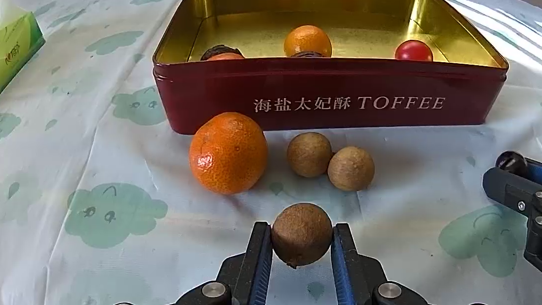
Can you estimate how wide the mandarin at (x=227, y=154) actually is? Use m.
About 0.039 m.
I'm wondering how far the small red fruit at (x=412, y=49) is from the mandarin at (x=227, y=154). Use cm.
About 16.9 cm.
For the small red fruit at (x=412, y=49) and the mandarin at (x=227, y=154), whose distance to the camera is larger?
The small red fruit.
